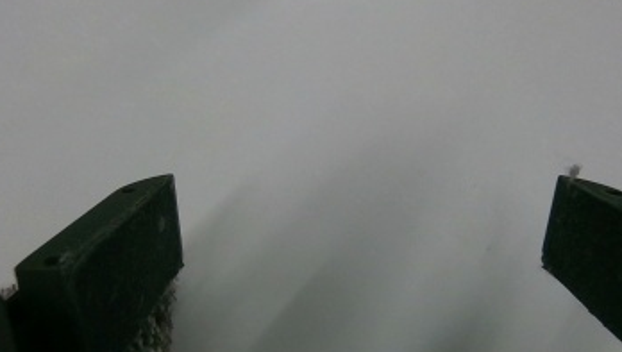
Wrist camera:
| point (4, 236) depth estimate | 5.9 in |
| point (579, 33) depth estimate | 7.4 in |
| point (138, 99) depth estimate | 7.1 in |
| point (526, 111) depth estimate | 6.4 in |
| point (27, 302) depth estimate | 2.3 in |
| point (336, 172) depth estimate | 6.0 in |
